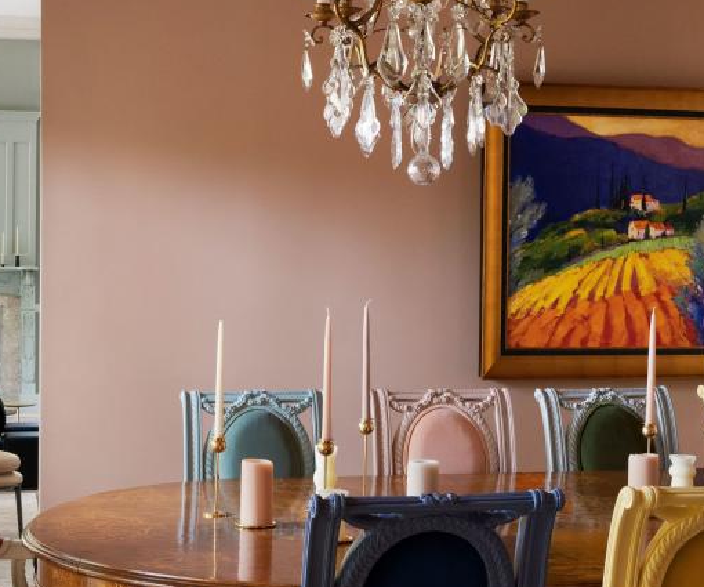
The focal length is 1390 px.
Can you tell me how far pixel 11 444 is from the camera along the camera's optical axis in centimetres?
842

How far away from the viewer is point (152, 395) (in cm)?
536

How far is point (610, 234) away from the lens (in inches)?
225

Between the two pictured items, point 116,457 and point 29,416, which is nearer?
point 116,457

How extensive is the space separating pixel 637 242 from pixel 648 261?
0.09 metres

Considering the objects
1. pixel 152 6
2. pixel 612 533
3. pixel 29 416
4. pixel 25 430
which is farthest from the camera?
pixel 29 416

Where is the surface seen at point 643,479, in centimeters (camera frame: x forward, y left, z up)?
(353, -74, -47)

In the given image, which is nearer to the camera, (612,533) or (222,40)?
(612,533)

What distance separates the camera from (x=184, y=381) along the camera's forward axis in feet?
17.7

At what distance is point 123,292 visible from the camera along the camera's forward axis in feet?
17.5

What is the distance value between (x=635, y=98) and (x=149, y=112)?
1976 millimetres

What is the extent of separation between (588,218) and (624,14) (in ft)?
2.85

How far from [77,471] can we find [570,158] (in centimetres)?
233

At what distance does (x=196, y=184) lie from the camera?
539cm

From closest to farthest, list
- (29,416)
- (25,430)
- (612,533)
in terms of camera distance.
(612,533), (25,430), (29,416)

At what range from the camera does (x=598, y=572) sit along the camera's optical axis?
9.04 feet

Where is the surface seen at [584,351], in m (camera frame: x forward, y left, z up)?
(5.71, -0.95, -0.24)

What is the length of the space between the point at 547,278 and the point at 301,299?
101 centimetres

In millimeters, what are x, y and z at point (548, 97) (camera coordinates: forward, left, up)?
(5583, -793, 791)

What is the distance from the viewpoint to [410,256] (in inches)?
220

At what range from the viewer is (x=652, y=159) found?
575cm

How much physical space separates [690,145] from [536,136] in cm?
68
